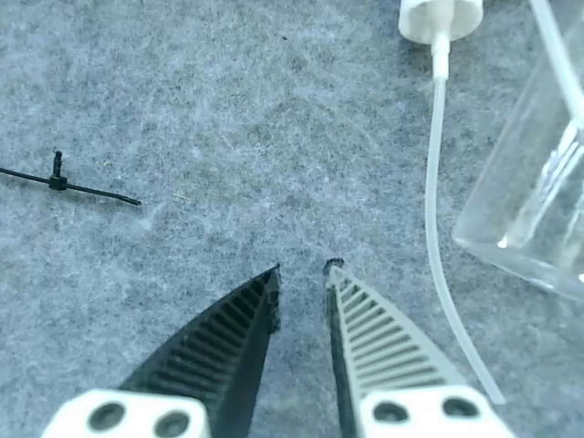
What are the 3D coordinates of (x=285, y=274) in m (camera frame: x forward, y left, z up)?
(0.137, 0.002, -0.019)

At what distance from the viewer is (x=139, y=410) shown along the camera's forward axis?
7.1 centimetres

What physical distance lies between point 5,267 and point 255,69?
123mm

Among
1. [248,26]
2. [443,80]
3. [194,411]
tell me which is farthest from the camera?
[248,26]

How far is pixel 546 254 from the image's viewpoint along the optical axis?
0.121m

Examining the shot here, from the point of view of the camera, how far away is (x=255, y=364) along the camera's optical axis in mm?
105

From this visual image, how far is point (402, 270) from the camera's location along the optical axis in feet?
0.425

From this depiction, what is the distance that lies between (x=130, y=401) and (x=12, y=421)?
124 mm

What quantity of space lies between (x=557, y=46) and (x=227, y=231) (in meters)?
0.117

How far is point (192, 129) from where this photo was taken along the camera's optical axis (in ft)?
0.480

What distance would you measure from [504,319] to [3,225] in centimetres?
18.2

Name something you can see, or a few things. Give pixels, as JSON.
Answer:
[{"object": "black cable tie", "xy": [64, 182]}]

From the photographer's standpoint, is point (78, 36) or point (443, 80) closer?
point (443, 80)

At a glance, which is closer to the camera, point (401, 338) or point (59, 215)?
point (401, 338)

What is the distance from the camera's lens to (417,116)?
13.1 centimetres

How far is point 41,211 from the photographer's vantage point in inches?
6.25

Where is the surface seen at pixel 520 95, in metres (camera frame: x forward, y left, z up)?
(0.125, -0.069, 0.037)

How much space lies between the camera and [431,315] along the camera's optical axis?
127mm
